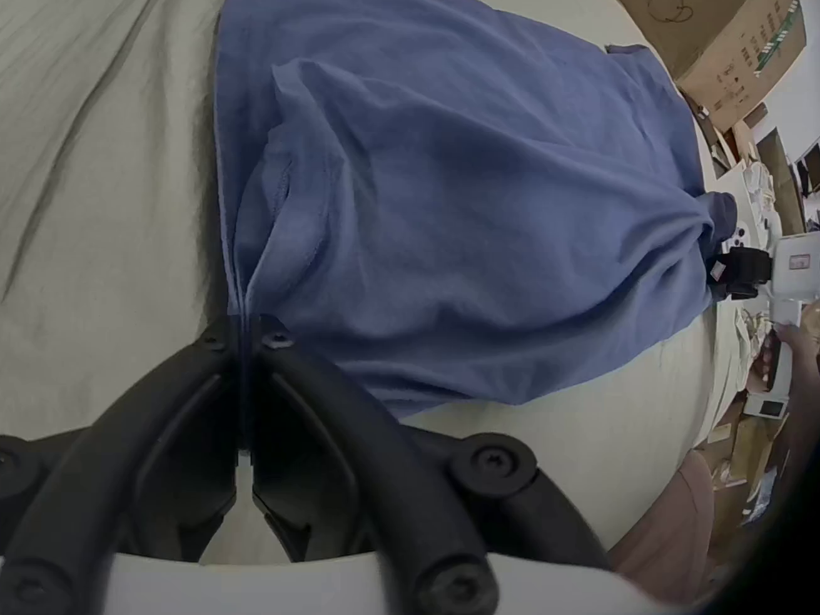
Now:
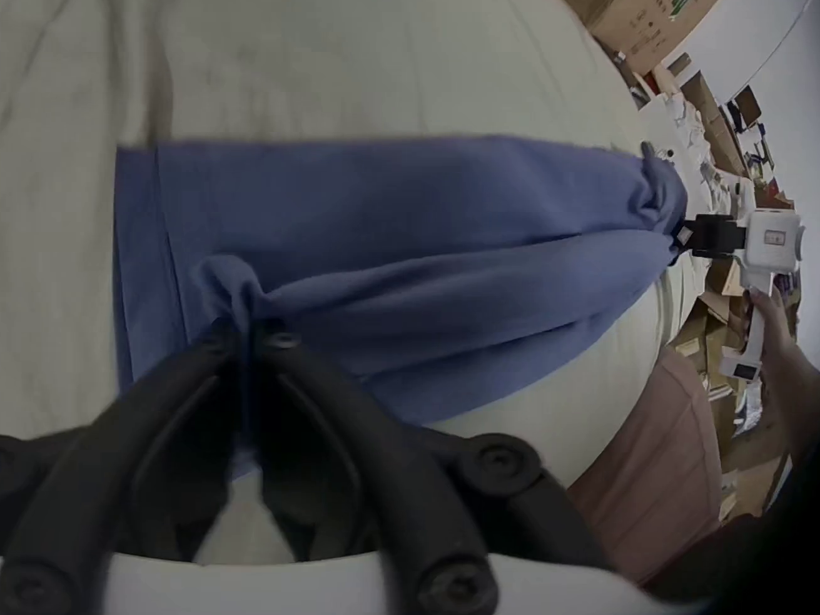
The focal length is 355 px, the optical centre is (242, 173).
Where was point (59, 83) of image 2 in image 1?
[116, 139]
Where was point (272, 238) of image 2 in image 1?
hidden
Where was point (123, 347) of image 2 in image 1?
hidden
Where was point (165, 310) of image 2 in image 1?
hidden
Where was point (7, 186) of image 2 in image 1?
[57, 246]
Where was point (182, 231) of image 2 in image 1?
hidden
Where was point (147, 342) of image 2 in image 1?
hidden
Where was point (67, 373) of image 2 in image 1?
hidden
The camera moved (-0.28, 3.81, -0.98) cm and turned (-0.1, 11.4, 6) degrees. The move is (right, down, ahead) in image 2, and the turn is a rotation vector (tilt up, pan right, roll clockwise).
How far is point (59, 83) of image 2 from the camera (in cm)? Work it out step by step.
Same point in image 1: (116, 139)
Lens distortion: too large to triangulate
Depth by eye ≈ 16.8 cm
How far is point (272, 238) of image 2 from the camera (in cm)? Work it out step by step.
Same point in image 1: hidden, so can't triangulate
Depth by eye ≈ 15.3 cm
